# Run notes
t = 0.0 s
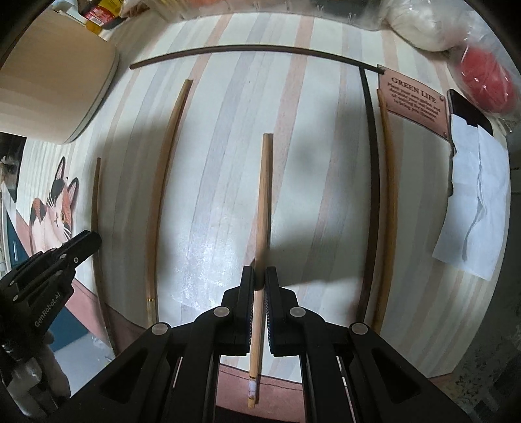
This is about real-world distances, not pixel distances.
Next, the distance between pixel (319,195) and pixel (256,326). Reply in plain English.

They're about 12 cm apart.

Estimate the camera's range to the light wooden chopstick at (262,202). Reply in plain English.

14 cm or so.

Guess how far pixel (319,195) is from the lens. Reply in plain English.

Its depth is about 16 cm.

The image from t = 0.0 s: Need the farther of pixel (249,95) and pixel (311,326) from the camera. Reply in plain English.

The farther one is pixel (249,95).

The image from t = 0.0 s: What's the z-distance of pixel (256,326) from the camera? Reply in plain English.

13 cm or so.

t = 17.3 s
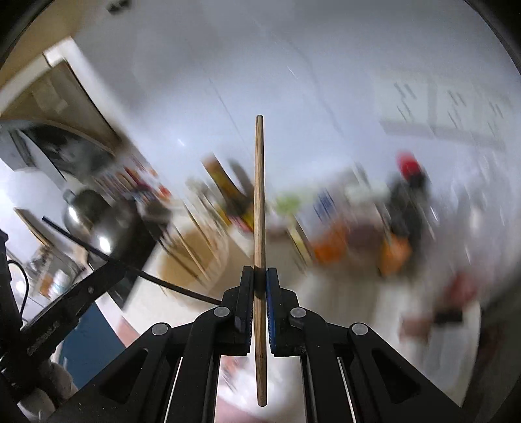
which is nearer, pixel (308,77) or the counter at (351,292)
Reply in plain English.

Pixel (308,77), by the look of it.

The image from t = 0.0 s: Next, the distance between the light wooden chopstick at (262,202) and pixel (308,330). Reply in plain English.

It's about 9 cm.

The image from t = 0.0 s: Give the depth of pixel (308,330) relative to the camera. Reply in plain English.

7 cm from the camera.

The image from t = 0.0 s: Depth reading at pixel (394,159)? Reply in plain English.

Depth: 15 cm.

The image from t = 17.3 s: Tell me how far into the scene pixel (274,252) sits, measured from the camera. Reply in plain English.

Looks like 49 cm.

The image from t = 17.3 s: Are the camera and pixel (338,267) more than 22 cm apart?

Yes

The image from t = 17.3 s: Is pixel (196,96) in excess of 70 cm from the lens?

No

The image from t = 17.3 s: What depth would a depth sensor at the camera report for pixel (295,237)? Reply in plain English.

It's about 34 cm away.

